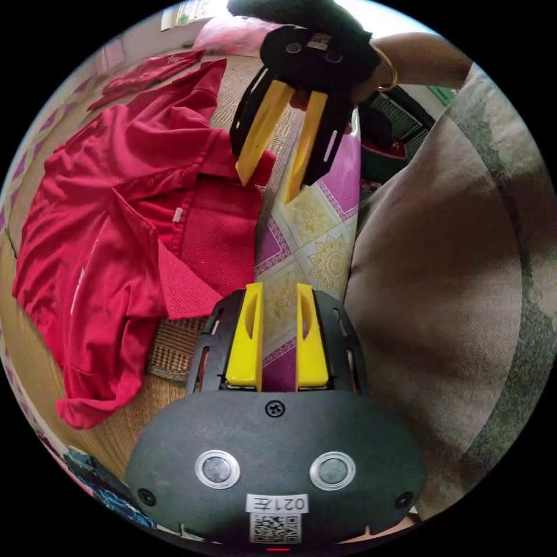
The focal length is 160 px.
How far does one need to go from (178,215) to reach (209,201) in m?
0.045

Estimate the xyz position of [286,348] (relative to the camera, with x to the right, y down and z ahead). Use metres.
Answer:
(0.008, 0.087, 0.214)

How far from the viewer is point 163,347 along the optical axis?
0.170 m

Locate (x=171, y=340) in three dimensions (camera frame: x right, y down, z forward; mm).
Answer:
(-139, 71, 174)

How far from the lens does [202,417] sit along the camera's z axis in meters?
0.041

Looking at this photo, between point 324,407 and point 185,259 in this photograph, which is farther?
point 185,259

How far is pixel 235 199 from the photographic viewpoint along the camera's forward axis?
0.202m

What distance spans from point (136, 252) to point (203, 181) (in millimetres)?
131

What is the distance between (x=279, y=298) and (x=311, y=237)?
10.1 cm

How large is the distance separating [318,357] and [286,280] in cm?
15.6

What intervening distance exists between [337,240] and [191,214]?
0.214 meters

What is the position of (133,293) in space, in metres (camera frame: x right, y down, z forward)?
(-0.178, 0.011, 0.151)

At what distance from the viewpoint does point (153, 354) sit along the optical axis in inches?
6.47

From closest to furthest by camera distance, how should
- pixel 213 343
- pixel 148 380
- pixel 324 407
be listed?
1. pixel 324 407
2. pixel 213 343
3. pixel 148 380

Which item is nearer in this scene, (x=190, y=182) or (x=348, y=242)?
(x=190, y=182)

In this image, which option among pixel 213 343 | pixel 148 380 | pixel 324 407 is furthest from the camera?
pixel 148 380

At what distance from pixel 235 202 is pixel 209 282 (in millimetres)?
113

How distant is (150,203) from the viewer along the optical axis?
16.6cm

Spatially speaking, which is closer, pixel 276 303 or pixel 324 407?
pixel 324 407

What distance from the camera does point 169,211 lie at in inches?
6.87

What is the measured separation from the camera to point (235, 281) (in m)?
0.191

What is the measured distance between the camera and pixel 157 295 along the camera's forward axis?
15.3 centimetres

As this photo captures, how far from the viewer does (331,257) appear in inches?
9.34
